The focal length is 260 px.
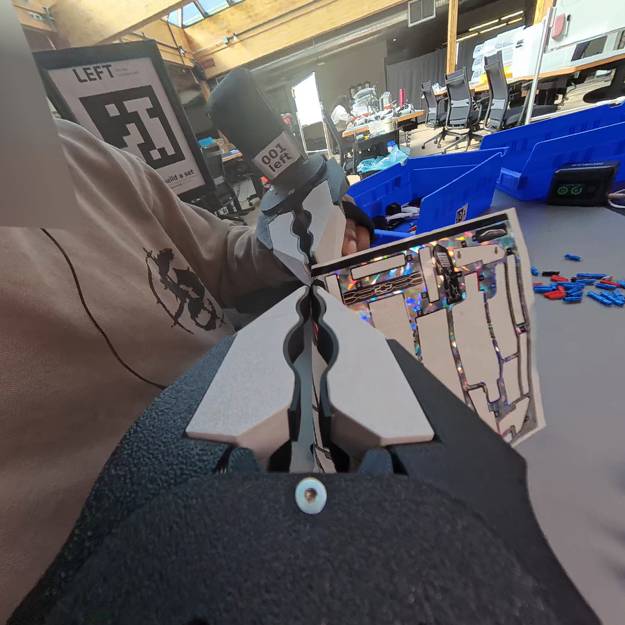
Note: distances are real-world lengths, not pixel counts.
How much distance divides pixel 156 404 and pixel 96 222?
0.905 ft

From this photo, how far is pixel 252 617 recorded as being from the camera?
1.46 inches

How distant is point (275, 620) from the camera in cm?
3.7

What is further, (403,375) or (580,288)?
(580,288)

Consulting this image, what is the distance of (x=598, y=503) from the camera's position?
0.158 meters

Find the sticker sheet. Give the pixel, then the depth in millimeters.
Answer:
(450, 324), 156 millimeters

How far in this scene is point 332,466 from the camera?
17.7 cm

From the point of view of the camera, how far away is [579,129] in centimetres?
59.1

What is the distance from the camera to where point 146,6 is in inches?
149.52

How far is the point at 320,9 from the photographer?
4929 millimetres

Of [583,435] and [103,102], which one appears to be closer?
[583,435]

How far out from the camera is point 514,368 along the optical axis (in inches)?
6.67

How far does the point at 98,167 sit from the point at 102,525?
0.367m

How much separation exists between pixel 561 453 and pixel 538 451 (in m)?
0.013

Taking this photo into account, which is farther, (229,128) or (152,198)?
(152,198)

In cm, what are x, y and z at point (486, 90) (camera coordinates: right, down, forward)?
(251.4, -320.4, 378.2)

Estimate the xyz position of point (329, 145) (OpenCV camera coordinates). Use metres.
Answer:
(0.280, -2.738, 4.294)

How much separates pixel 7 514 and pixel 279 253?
0.229 metres
